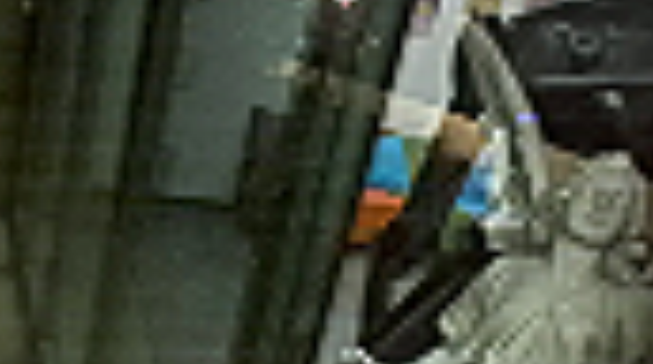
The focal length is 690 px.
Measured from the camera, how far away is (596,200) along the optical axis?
3.172 ft

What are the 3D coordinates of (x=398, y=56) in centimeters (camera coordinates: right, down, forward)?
(7.9, -13.7, 77.6)

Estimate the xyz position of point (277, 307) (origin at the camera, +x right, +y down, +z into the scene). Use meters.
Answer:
(-0.065, 0.165, 0.889)

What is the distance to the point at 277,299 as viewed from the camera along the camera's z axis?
0.887m

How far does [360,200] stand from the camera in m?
0.828

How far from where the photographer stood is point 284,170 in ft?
2.751

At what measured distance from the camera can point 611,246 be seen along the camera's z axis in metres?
0.969

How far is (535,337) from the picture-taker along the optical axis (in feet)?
3.143

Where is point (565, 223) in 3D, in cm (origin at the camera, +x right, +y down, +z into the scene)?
(33.0, 5.9, 96.2)

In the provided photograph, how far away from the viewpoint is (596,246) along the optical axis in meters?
0.968

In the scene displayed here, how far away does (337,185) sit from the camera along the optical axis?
2.678 ft

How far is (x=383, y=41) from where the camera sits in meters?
0.771
